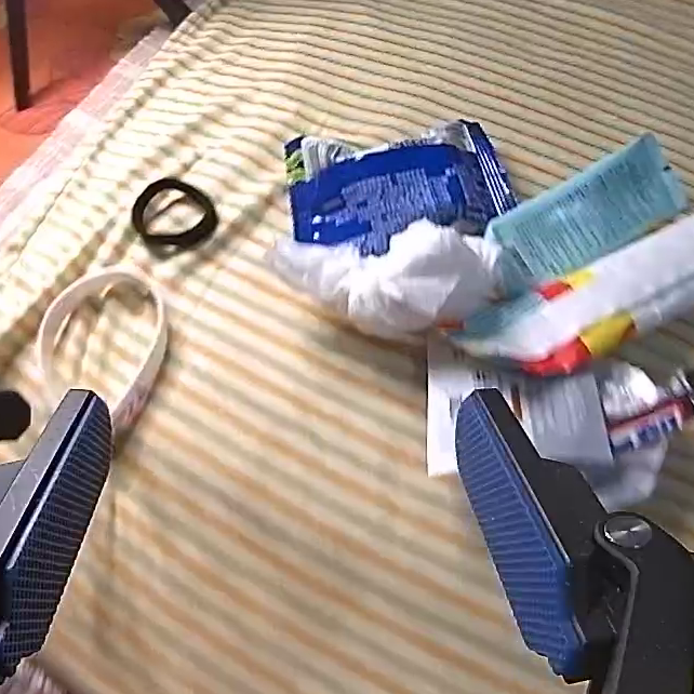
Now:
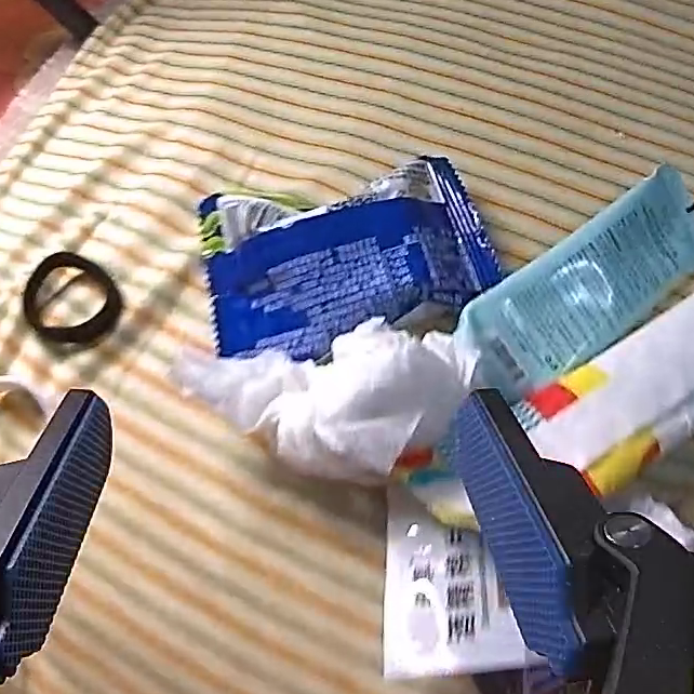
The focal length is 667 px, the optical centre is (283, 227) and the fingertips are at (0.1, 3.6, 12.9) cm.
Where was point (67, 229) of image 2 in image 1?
[168, 165]
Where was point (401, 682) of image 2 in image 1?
[440, 479]
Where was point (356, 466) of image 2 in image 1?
[407, 320]
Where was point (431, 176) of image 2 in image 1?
[467, 134]
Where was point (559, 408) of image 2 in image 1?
[558, 294]
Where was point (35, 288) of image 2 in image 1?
[142, 205]
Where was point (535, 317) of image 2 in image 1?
[542, 234]
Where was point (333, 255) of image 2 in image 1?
[392, 179]
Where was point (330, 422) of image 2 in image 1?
[392, 279]
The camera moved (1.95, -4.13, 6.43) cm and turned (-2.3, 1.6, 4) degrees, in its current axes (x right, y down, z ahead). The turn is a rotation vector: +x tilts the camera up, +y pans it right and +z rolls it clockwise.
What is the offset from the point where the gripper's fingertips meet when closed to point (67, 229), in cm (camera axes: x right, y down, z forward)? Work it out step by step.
Same point in image 1: (168, 165)
Lens distortion: small
With the camera's turn undone = (168, 165) rotated by (2.3, -1.6, -4) degrees = (143, 146)
Disparity in y = 146 - 229 = -83 px
Pixels from centre = 146 - 227 = -81 px
Depth = (focal length * move down - pixels from centre * move ahead) / disparity = (667 * (-4.13) - (-81) * 6.43) / (-83) = (-2754.71 - (-520.83)) / (-83) = -2233.88 / (-83) = 26.9 cm
Right of the camera: about -9.0 cm
Down from the camera: about 0.1 cm
Offset = (right, down, depth) - fingertips = (-9.0, 0.1, 26.9) - (0.1, 3.6, 12.9) = (-9.1, -3.5, 14.0) cm
Would closing now pinch that exact spot? no
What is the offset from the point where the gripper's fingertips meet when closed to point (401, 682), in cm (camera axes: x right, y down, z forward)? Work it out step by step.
Same point in image 1: (440, 479)
Lens distortion: too large to triangulate
Depth by eye: about 14.8 cm
Right of the camera: about 3.2 cm
Down from the camera: about 12.4 cm
Offset = (right, down, depth) - fingertips = (3.2, 12.4, 14.8) - (0.1, 3.6, 12.9) = (3.1, 8.8, 1.9) cm
Would closing now pinch that exact spot? no
